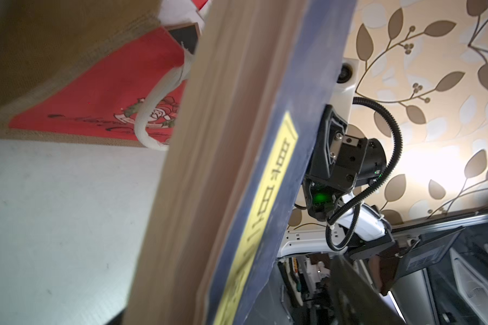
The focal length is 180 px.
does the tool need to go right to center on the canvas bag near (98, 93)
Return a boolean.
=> False
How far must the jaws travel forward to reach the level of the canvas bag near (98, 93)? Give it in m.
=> Approximately 0.153 metres.
